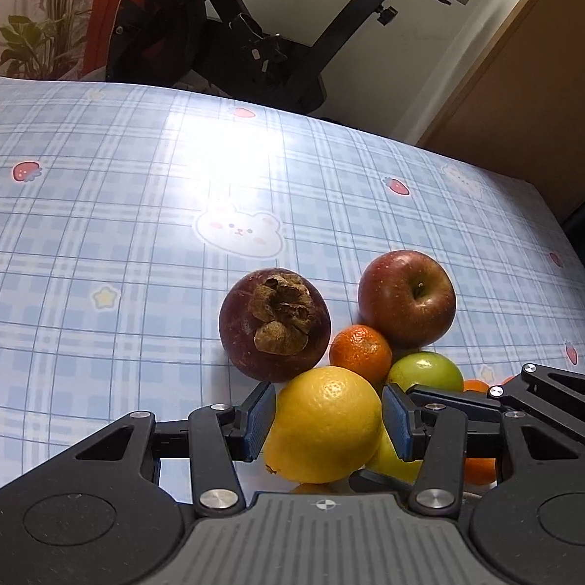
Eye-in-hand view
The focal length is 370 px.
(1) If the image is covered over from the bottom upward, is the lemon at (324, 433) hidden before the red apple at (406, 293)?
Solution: yes
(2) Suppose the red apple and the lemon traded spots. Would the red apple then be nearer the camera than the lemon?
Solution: yes
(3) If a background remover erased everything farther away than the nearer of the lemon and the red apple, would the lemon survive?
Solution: yes
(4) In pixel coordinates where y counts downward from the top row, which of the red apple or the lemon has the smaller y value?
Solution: the red apple
